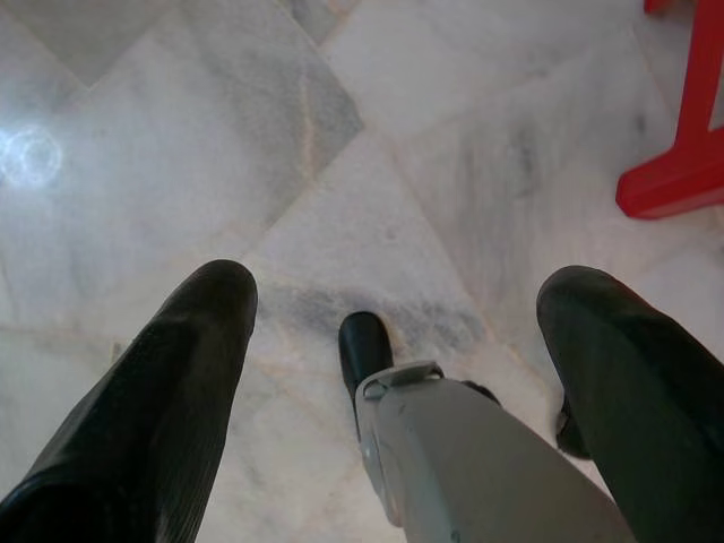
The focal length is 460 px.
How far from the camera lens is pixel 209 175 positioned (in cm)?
64.3

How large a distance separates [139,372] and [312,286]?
580mm

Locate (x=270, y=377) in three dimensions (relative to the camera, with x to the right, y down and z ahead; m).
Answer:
(-0.127, 0.151, 0.639)

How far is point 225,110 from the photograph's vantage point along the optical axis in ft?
2.11

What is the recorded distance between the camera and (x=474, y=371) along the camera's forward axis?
0.64m

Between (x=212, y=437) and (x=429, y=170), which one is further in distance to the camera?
(x=429, y=170)

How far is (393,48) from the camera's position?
0.65 meters

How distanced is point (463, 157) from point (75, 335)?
1.957 ft

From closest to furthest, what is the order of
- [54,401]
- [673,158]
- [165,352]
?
1. [165,352]
2. [673,158]
3. [54,401]

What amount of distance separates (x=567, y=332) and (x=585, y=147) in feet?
2.13

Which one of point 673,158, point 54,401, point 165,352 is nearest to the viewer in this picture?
point 165,352

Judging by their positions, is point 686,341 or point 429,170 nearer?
point 686,341

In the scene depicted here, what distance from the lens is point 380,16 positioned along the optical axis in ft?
2.12

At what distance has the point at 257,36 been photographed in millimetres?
645

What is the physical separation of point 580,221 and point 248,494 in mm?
603

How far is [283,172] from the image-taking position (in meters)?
0.64

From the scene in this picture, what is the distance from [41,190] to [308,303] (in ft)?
1.33

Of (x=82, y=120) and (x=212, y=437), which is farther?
(x=82, y=120)

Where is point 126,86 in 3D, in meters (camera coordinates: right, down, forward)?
(-0.331, -0.255, 0.645)

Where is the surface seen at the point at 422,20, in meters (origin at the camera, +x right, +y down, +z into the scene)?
(0.085, -0.349, 0.649)

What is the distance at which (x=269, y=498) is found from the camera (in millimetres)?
637

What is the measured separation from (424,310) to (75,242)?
1.630 ft

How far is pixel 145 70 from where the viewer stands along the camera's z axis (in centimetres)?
64.5
